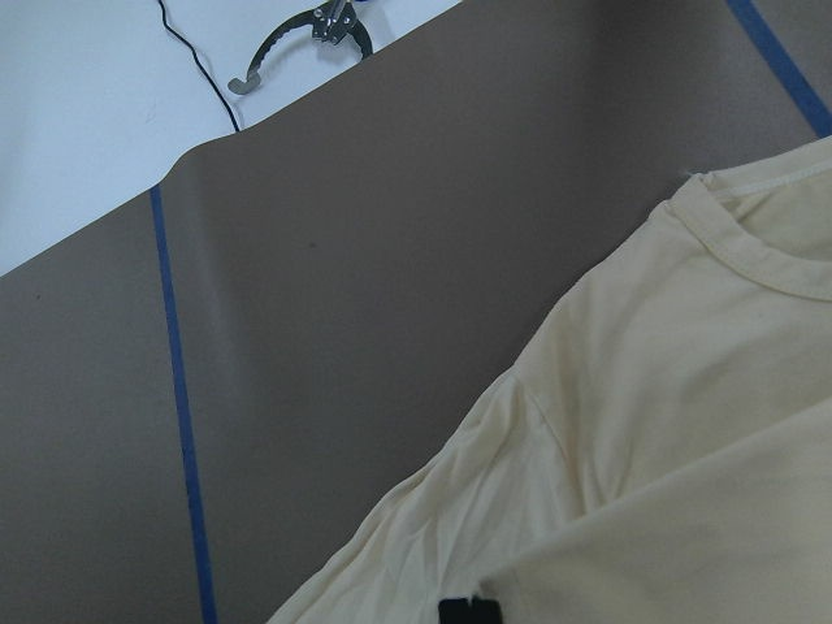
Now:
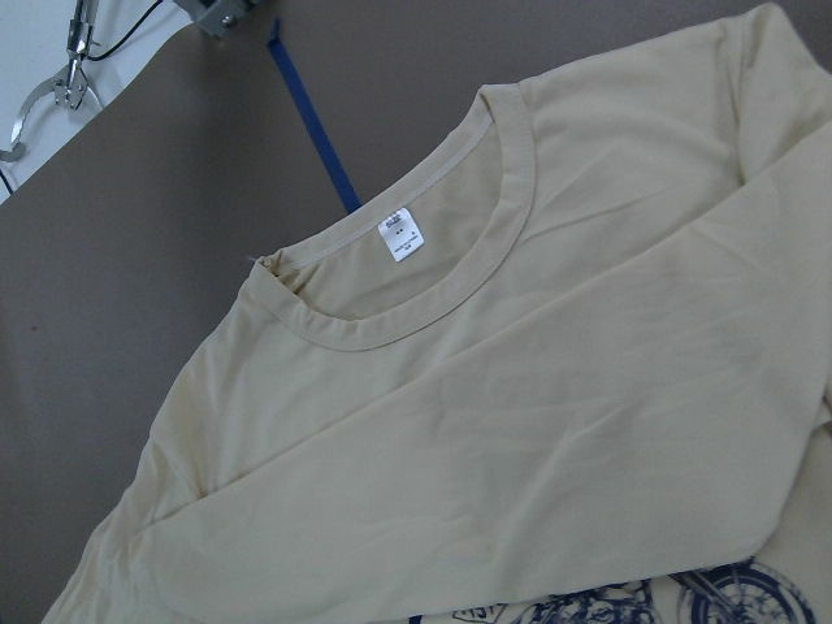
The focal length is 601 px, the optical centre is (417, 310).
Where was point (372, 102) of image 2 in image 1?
out of view
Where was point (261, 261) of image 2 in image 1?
[700, 178]
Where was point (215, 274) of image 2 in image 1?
[602, 198]
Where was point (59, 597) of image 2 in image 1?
[317, 572]
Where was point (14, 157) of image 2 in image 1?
[244, 90]
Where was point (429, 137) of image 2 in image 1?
out of view
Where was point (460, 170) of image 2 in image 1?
out of view
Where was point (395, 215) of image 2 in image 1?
out of view
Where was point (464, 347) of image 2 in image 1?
out of view
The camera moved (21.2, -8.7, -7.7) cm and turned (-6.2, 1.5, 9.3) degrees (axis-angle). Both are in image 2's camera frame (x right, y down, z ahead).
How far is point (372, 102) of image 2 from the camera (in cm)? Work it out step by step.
Match in image 1: out of view, so can't triangulate
Estimated depth ≈ 36.2 cm
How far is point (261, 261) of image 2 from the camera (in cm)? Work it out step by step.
Match in image 1: (700, 178)
Lens distortion: small
Without the rotation = (700, 178) rotated by (6.2, -1.5, -9.3) degrees = (660, 66)
Parallax in x = 660 − 261 = 399 px
Pixels from centre = 660 − 417 = 243 px
Depth = (focal length × move right − pixels from centre × move ahead) ÷ parallax = (601 × 21.2 − 243 × (-7.7)) ÷ 399 = (12741.2 − (-1871.1)) ÷ 399 = 14612.3 ÷ 399 = 36.6 cm
